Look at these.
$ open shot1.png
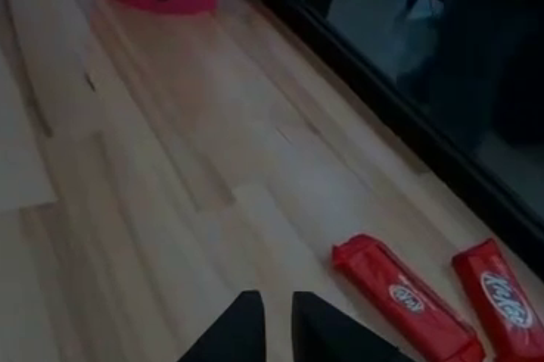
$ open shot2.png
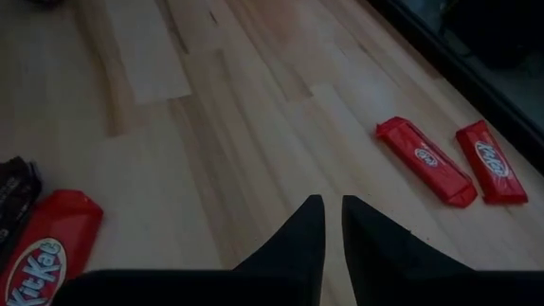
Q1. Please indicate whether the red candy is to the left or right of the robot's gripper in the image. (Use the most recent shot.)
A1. left

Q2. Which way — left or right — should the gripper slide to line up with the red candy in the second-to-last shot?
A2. right

